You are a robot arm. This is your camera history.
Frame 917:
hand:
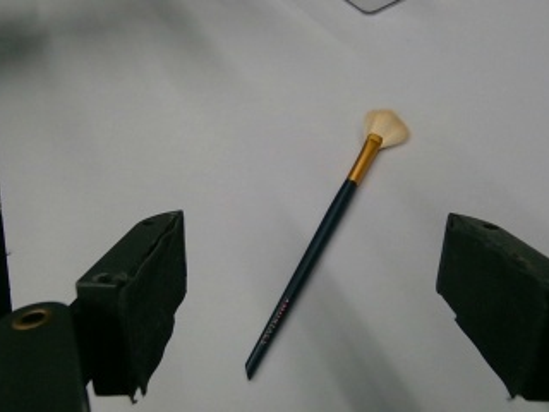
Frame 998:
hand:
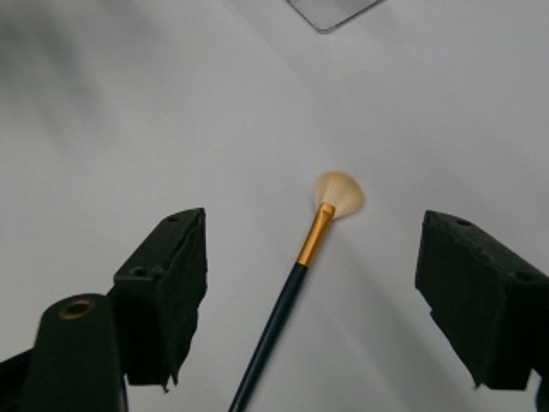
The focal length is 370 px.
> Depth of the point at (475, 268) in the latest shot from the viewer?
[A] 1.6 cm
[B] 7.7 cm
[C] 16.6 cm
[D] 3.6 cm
[B] 7.7 cm
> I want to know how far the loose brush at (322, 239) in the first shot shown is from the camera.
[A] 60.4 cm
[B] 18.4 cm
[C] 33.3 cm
[B] 18.4 cm
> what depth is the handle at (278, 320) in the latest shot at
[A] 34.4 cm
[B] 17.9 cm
[B] 17.9 cm
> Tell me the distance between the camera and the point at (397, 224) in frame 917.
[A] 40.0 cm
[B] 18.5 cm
[B] 18.5 cm
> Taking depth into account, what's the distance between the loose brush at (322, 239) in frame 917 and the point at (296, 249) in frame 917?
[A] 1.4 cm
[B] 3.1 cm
[A] 1.4 cm
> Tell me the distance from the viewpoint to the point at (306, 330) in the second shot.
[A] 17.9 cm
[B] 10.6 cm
[A] 17.9 cm
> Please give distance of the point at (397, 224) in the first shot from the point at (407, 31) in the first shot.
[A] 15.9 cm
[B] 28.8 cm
[A] 15.9 cm
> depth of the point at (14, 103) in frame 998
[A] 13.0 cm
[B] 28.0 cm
[B] 28.0 cm
